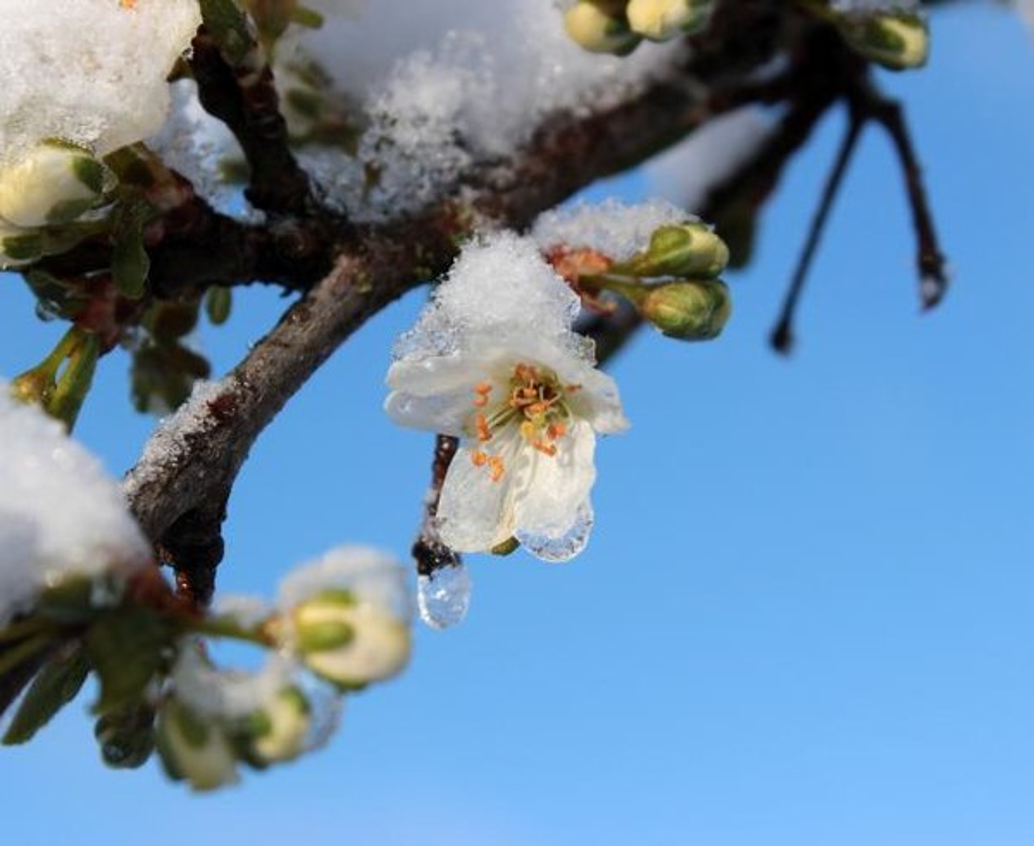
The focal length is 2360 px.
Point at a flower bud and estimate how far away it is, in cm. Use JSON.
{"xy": [350, 640], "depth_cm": 16.0}
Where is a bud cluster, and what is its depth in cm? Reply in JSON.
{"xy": [669, 281], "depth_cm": 21.4}
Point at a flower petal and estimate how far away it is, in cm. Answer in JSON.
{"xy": [481, 497], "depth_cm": 20.2}
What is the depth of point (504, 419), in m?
0.21
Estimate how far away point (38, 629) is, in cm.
16.2
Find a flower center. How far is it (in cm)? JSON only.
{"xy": [523, 412], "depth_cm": 20.8}
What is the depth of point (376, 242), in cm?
21.9
